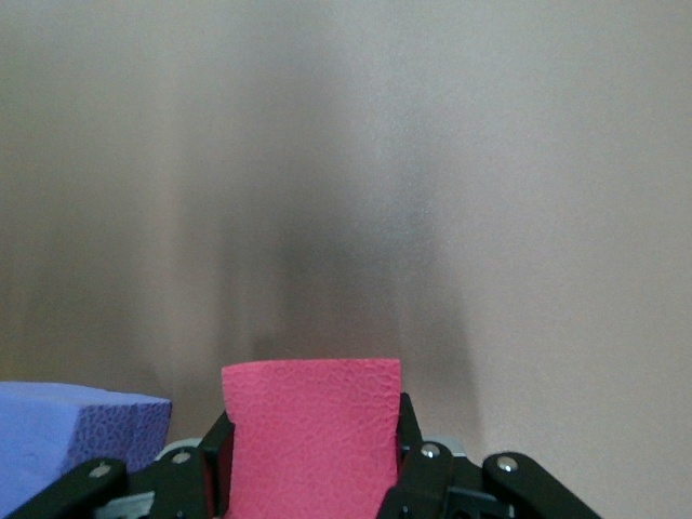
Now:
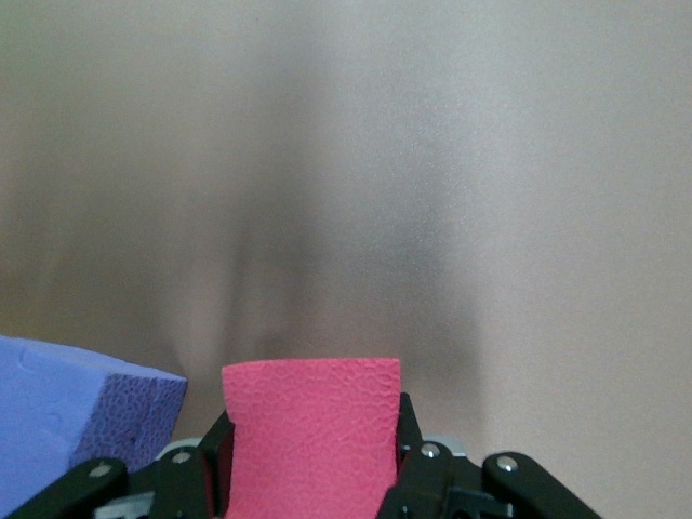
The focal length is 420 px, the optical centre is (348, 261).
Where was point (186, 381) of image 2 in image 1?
[170, 402]
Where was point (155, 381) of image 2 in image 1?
[135, 407]
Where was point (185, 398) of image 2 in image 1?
[171, 419]
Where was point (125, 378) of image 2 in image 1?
[101, 409]
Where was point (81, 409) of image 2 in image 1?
[57, 446]
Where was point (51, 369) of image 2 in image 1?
[22, 406]
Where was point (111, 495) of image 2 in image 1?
on the gripper
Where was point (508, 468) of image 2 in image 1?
on the gripper
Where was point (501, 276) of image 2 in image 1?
[490, 272]
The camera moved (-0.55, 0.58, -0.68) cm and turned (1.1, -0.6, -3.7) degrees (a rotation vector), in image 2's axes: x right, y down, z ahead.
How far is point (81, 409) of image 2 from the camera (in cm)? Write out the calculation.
Same point in image 1: (57, 446)
Lens distortion: small
Corrected for the turn = (57, 446) rotated by (-1.1, 0.6, 3.7) degrees = (50, 435)
Shift in x = 50 − 81 = -31 px
Pixels from centre = 50 − 348 = -298 px
Depth = (focal length × move right − pixels from centre × move ahead) / shift = (420 × (-0.55) − (-298) × (-0.68)) / (-31) = (-231 − 202.64) / (-31) = -433.64 / (-31) = 14.0 cm
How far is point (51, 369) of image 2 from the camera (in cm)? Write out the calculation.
Same point in image 1: (22, 406)
Lens distortion: small
Corrected for the turn = (22, 406) rotated by (-1.1, 0.6, 3.7) degrees = (18, 393)
Shift in x = 18 − 51 = -33 px
Pixels from centre = 18 − 348 = -330 px
Depth = (focal length × move right − pixels from centre × move ahead) / shift = (420 × (-0.55) − (-330) × (-0.68)) / (-33) = (-231 − 224.4) / (-33) = -455.4 / (-33) = 13.8 cm
